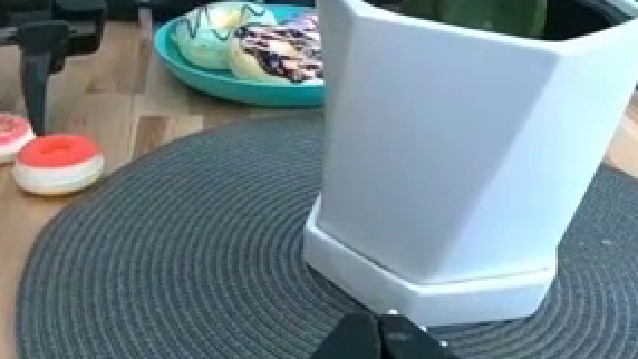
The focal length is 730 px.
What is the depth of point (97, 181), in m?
0.433
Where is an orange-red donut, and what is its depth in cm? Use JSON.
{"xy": [61, 159], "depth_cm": 41.7}
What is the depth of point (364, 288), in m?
0.343
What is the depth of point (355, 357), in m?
0.088
